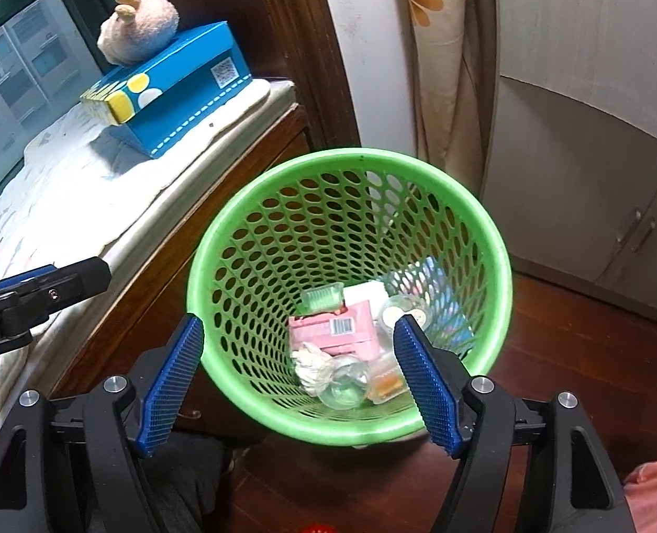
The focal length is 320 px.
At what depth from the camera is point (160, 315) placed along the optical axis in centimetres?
30.1

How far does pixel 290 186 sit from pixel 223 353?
0.18 meters

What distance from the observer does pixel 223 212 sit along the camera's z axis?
0.29 m

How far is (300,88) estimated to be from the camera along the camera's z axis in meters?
0.34

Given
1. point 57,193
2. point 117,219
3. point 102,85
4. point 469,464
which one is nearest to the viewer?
point 469,464

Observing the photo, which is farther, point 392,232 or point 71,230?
point 392,232

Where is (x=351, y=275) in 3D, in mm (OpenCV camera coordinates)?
(34, 14, 481)

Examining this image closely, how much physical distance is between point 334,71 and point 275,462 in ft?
2.47

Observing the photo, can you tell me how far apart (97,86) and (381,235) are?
0.44 metres

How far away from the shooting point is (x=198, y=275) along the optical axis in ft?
0.85

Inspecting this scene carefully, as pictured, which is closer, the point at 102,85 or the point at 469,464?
the point at 469,464

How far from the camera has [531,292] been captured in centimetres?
69.2

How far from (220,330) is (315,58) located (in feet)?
1.04

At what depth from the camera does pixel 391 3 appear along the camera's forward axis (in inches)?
17.49

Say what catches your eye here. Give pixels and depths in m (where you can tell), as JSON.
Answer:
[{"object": "green mesh wastebasket", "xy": [243, 232]}, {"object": "crumpled white tissue", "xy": [314, 365], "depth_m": 0.374}, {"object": "small clear container", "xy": [345, 381]}, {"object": "dark wooden floor", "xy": [583, 368]}, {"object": "green wrapper", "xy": [322, 297], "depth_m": 0.417}, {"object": "pale cabinet", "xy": [610, 106]}]

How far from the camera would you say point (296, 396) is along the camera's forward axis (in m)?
0.32

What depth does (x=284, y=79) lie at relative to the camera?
13.05 inches

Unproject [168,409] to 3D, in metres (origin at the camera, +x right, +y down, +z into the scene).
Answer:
(-0.044, 0.042, 0.077)
